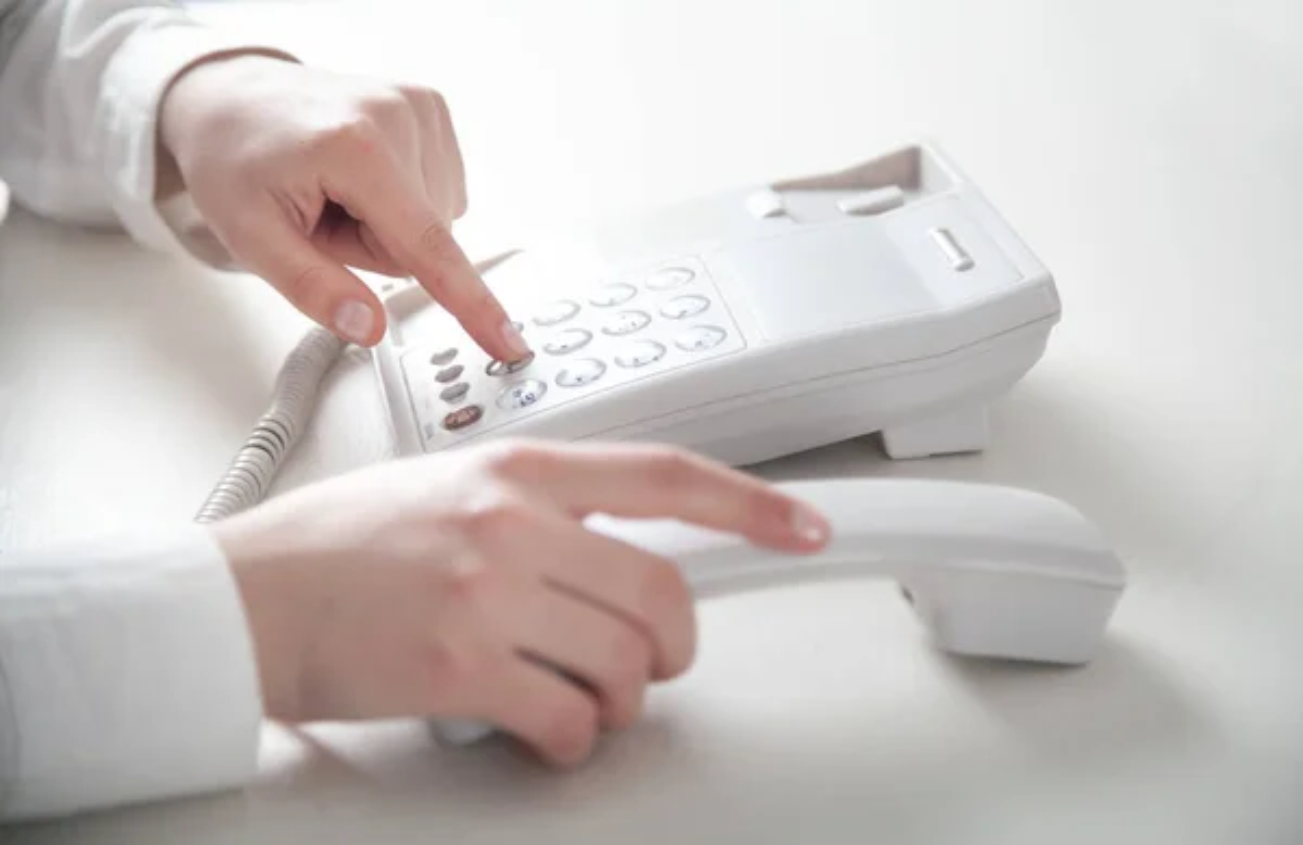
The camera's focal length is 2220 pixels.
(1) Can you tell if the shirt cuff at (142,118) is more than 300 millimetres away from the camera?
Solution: yes
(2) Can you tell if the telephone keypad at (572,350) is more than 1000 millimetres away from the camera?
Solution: no
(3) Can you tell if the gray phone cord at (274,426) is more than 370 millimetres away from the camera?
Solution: yes
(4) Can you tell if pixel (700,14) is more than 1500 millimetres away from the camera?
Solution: no
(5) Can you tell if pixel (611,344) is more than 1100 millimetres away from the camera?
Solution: no
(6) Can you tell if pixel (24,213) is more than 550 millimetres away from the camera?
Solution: yes
